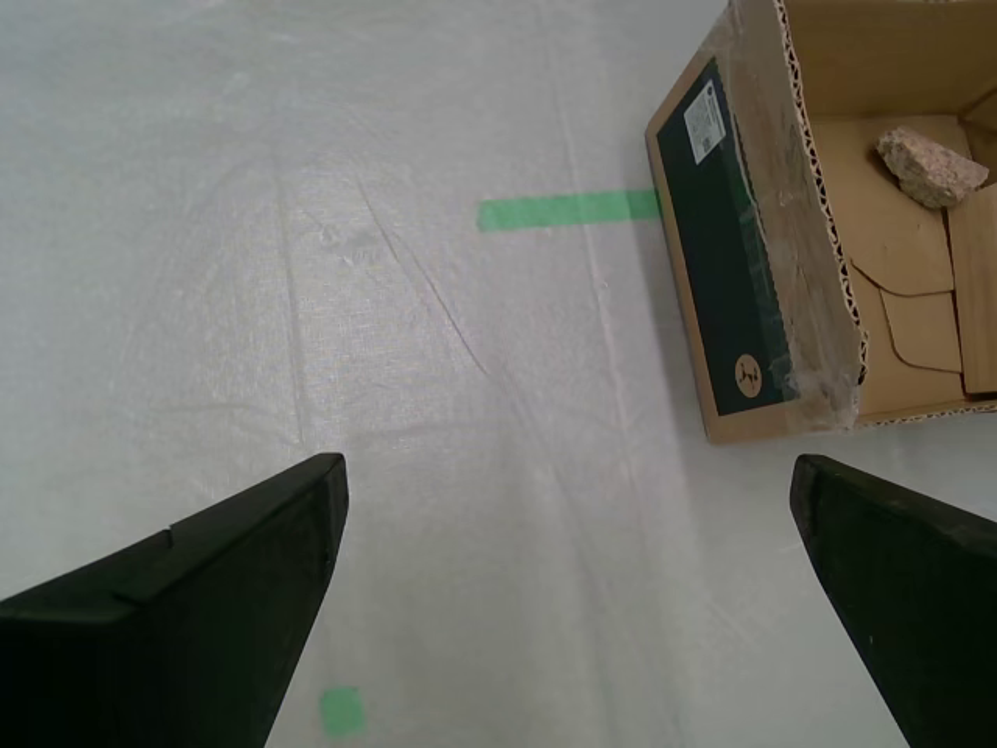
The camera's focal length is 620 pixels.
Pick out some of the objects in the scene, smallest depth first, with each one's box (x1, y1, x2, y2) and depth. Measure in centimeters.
1. cardboard box: [646, 0, 997, 443], 21.7 cm
2. green tape strip: [478, 190, 661, 232], 35.1 cm
3. pinkish stone: [877, 128, 989, 209], 37.5 cm

